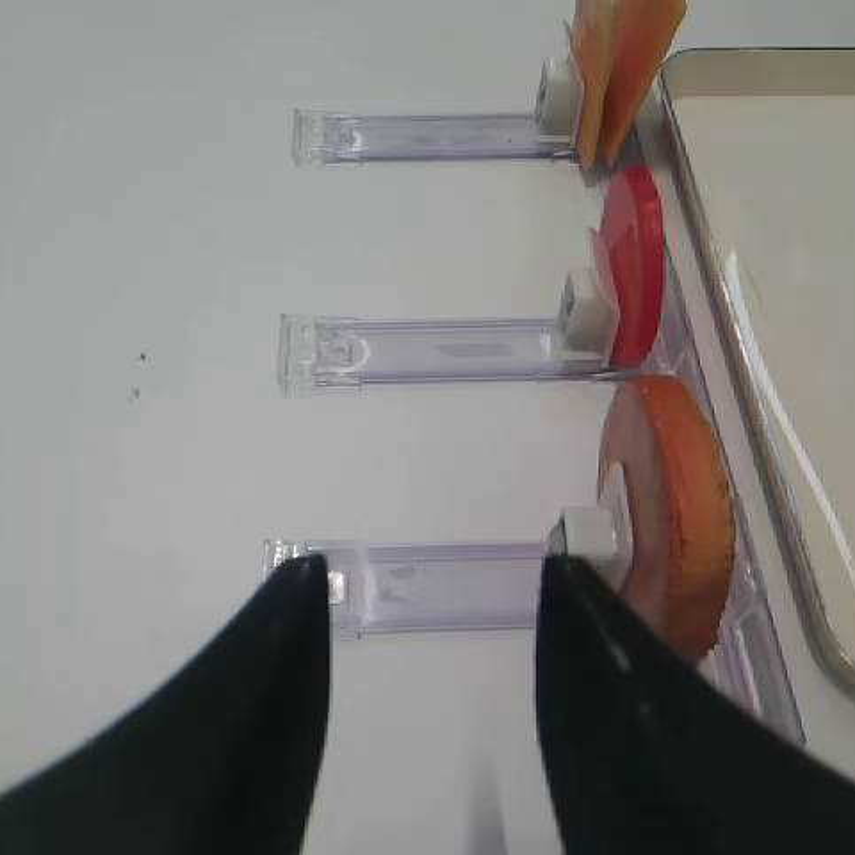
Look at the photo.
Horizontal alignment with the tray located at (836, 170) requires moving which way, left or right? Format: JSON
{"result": "right"}
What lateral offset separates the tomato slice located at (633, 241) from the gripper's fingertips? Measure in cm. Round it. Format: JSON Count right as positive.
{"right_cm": 8}
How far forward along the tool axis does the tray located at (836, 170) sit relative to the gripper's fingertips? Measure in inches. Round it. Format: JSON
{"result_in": 15}
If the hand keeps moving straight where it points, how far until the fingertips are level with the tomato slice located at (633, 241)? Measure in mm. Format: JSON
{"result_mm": 234}
